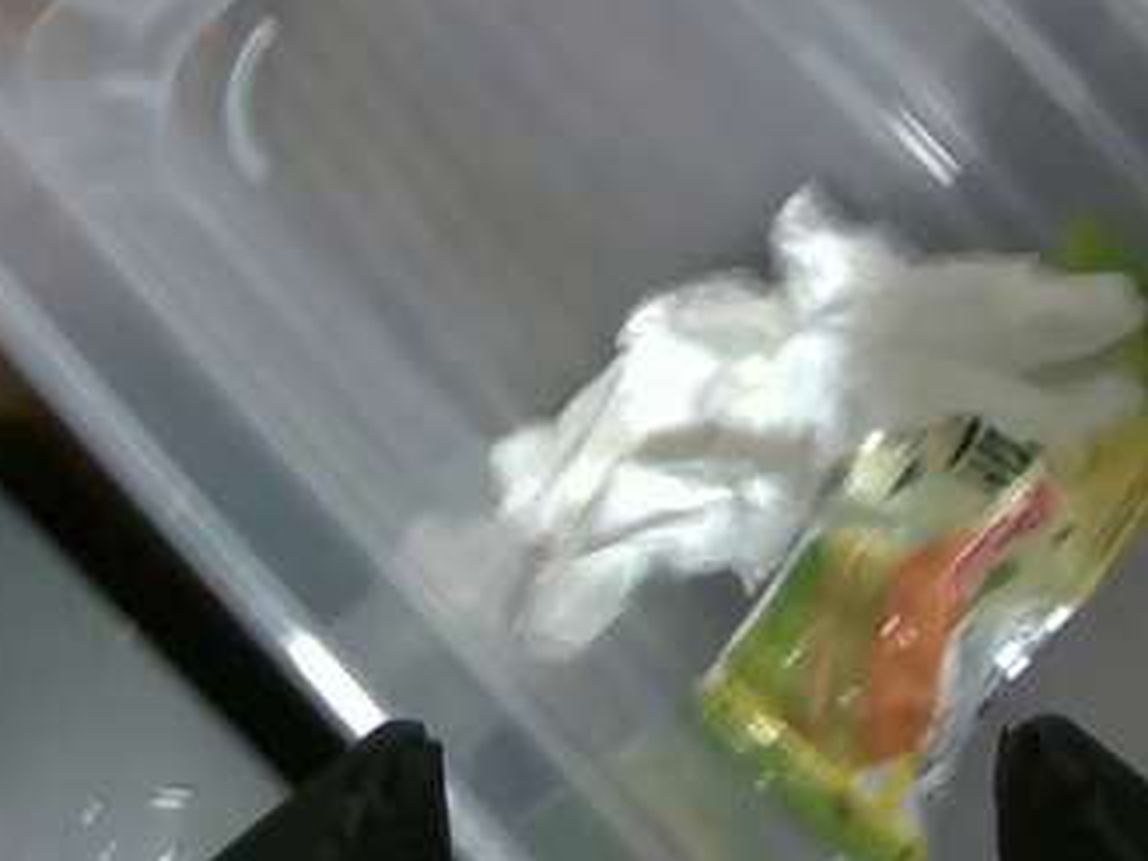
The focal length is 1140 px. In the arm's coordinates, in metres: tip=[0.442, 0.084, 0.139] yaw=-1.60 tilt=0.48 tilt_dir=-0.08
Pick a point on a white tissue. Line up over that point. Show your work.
White tissue: pixel (659, 484)
Going straight down, the gripper lands at: (687, 575)
Gap right in the image ≈ -0.005 m
Gap up in the image ≈ 0.016 m
Image right, in the arm's axes = (cos(yaw), sin(yaw)) = (cos(-1.60), sin(-1.60)) = (-0.029, -1.000)
Image up, in the arm's axes = (-sin(yaw), cos(yaw)) = (1.000, -0.029)
Move = gap right × image right + gap up × image up = -0.005 × (-0.029, -1.000) + 0.016 × (1.000, -0.029) = (0.016, 0.005) m
Target = tip + move = (0.442, 0.084) + (0.016, 0.005) = (0.458, 0.089) m
Length of the move = √(0.016² + 0.005²) = 0.017 m
Lined up already (within 0.02 m)? 0.017 < 0.02, so yes
